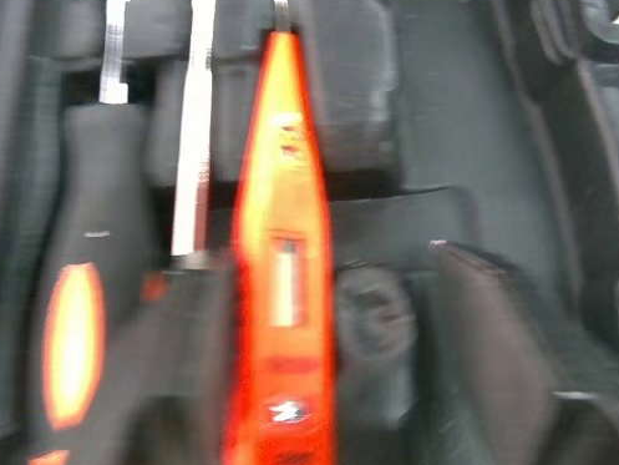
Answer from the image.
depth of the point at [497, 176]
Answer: The distance from the camera to the point at [497, 176] is 115 mm.
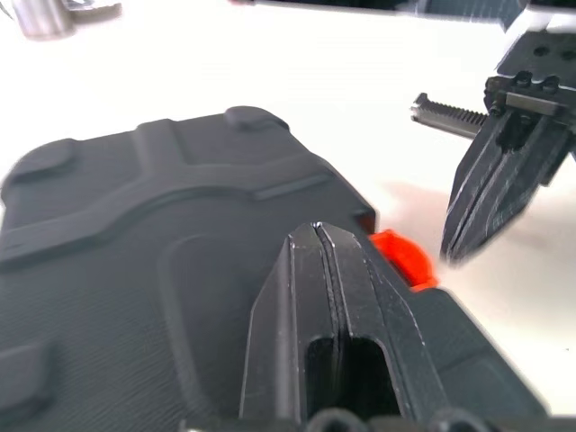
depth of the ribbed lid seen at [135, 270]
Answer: The distance from the camera to the ribbed lid seen at [135, 270] is 119 mm.
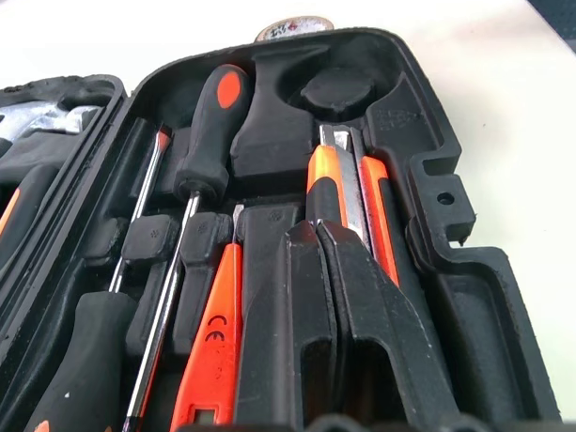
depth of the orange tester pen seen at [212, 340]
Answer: The distance from the camera to the orange tester pen seen at [212, 340] is 100 mm.
